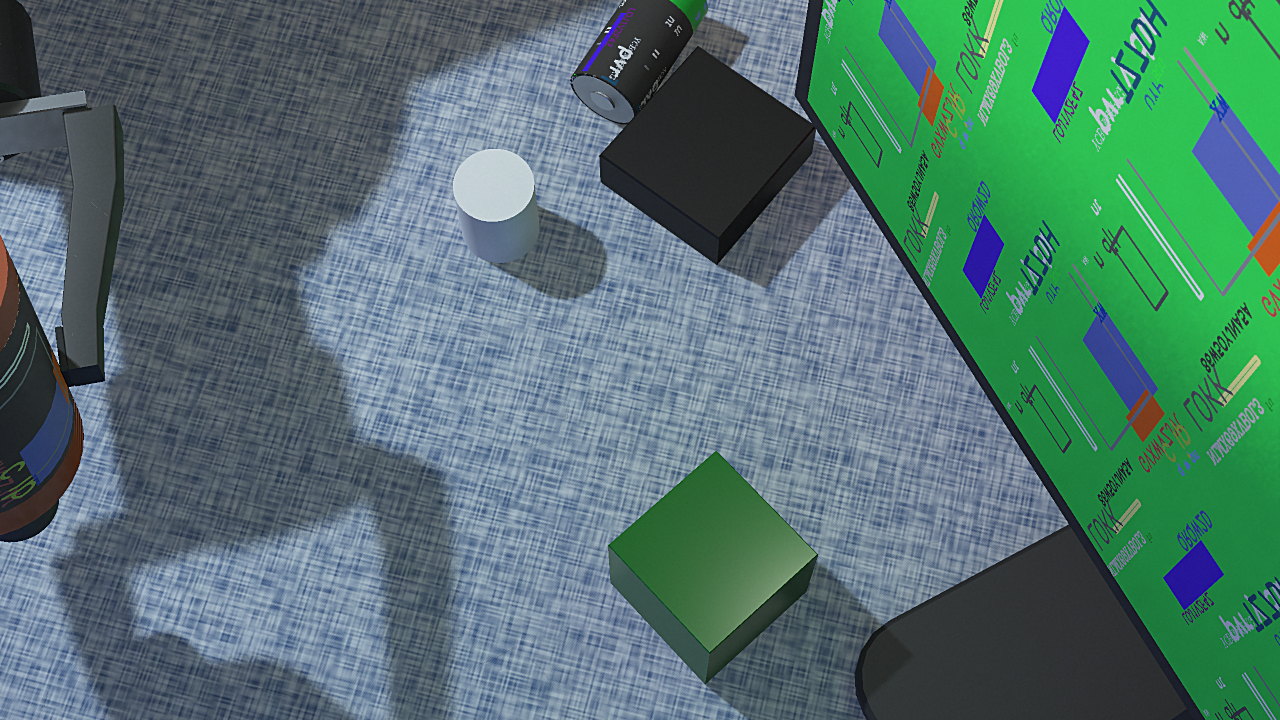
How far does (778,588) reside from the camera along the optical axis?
26.16 inches

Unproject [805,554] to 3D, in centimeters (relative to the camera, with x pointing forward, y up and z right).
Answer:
(66.9, -7.0, 6.0)

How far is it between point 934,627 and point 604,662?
0.13 meters

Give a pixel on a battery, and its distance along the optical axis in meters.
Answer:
(635, 55), 0.770 meters

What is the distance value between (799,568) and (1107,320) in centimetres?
17.5

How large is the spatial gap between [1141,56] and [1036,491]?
313mm

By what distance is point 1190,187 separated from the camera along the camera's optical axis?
456 mm

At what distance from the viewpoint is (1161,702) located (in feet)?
2.27

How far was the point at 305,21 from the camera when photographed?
81.4 cm

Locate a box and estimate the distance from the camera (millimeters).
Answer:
(707, 154), 760 millimeters

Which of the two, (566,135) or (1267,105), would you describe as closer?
(1267,105)

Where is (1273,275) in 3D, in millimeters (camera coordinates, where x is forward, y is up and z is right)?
(439, 20, 150)

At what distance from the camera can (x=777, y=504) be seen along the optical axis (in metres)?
0.73

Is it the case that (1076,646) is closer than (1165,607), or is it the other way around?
(1165,607)

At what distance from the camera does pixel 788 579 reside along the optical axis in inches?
26.21

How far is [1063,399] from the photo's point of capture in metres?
0.59

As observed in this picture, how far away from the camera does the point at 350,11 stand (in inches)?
32.10

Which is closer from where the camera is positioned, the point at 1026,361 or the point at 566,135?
the point at 1026,361

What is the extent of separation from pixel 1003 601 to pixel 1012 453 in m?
0.06
